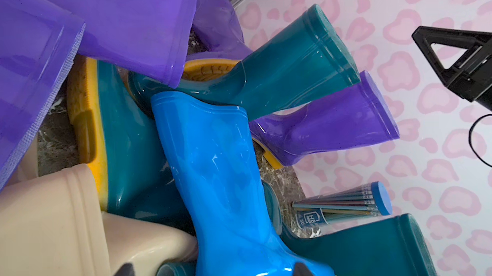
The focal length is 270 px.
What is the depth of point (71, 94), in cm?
32.2
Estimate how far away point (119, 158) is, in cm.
30.5
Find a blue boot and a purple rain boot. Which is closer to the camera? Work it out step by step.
Blue boot: at (246, 260), depth ≈ 27.4 cm
Purple rain boot: at (345, 120), depth ≈ 48.7 cm
Depths: 27.4 < 48.7
Answer: blue boot
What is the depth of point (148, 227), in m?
0.266
